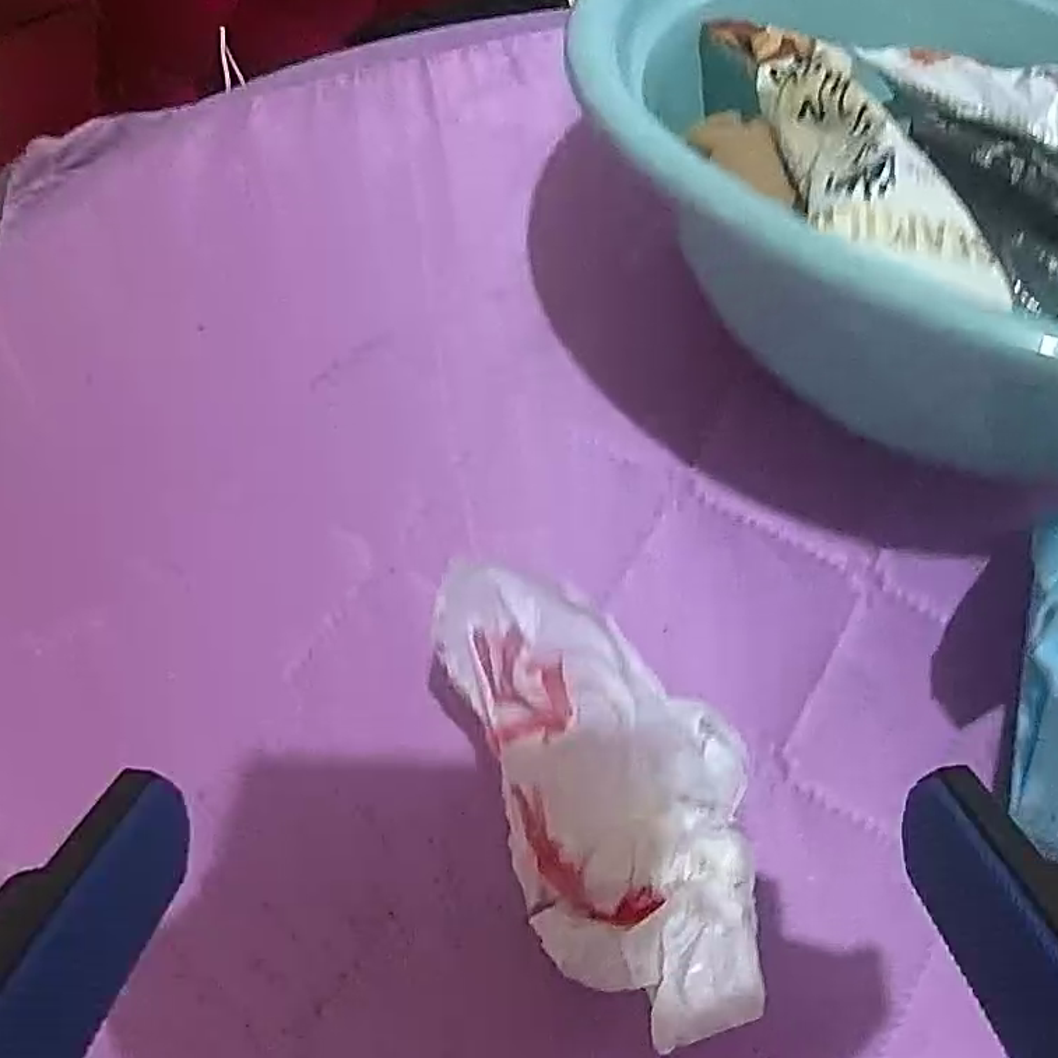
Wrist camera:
Q: What does the white plastic bag at pixel (x=635, y=867) measure across?
A: 48 millimeters
Q: Pick the farther one: the white plastic bag at pixel (x=635, y=867) or the purple quilted cover.
A: The purple quilted cover
Q: Give the 3D distance separating the purple quilted cover at pixel (x=292, y=343) and the white plastic bag at pixel (x=635, y=867).
A: 206 millimeters
